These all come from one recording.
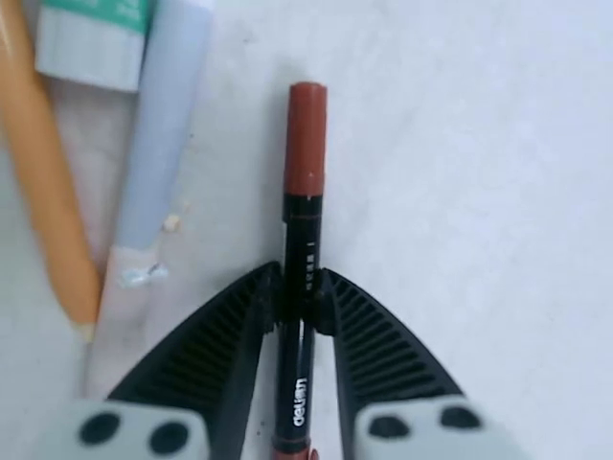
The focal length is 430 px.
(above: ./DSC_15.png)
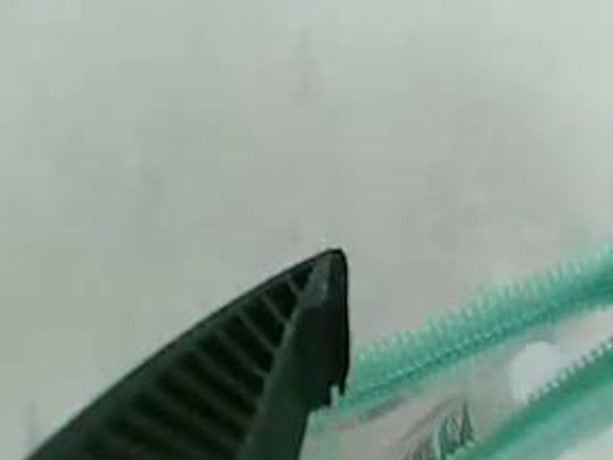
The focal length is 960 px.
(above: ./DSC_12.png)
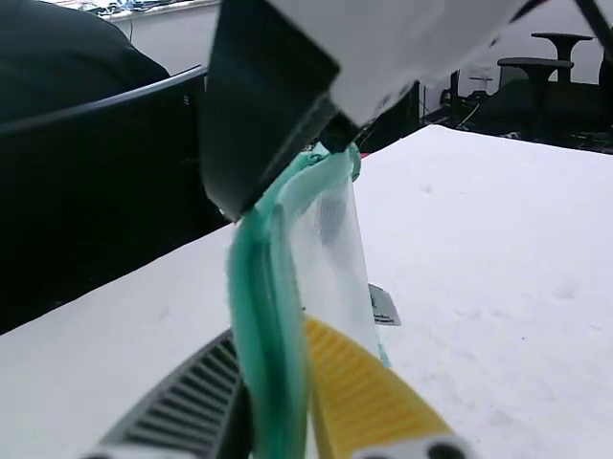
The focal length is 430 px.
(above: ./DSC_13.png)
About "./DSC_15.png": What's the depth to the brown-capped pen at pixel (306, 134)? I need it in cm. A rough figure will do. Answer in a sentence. Along the camera's viewing axis, the brown-capped pen at pixel (306, 134) is 11 centimetres out.
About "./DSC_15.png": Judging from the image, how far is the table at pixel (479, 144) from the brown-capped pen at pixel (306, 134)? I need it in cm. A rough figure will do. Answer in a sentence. The distance of the table at pixel (479, 144) from the brown-capped pen at pixel (306, 134) is about 5 centimetres.
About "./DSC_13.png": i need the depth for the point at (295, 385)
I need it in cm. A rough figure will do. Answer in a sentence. The point at (295, 385) appears at a camera distance of 10 centimetres.
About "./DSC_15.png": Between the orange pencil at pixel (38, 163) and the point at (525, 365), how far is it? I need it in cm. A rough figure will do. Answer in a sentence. Taking depth into account, the point at (525, 365) and the orange pencil at pixel (38, 163) are 15 centimetres apart.
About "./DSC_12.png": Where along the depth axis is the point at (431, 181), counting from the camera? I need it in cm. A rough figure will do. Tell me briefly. The depth of the point at (431, 181) is 36 centimetres.
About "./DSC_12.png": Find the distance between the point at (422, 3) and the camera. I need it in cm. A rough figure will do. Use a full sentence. The distance from the camera to the point at (422, 3) comes out to 38 centimetres.
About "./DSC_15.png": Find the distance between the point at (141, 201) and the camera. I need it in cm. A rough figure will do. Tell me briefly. The point at (141, 201) is at a depth of 11 centimetres.
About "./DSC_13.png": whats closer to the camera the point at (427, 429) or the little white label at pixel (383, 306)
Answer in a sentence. Comparing the point at (427, 429) with the little white label at pixel (383, 306), the nearer to the camera is the point at (427, 429).
